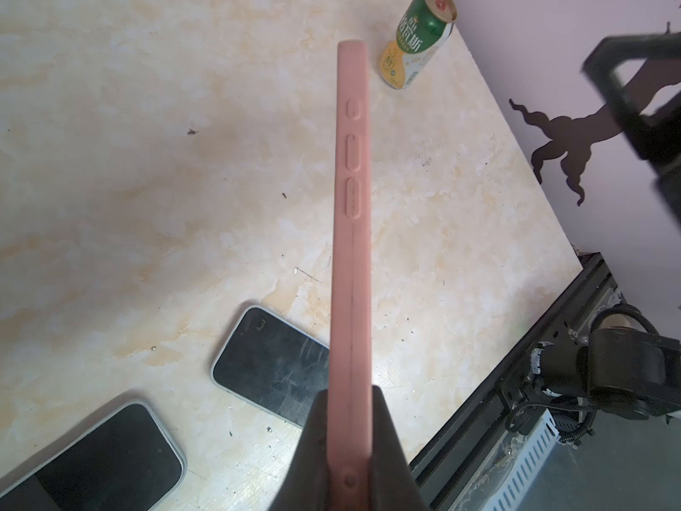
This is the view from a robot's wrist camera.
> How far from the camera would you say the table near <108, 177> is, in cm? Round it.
27 centimeters.
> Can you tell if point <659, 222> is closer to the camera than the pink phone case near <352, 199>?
No.
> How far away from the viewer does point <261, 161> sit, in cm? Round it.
33 centimeters.
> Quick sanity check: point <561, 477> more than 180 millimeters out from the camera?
Yes.
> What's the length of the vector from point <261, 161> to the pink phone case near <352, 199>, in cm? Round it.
28 centimeters.
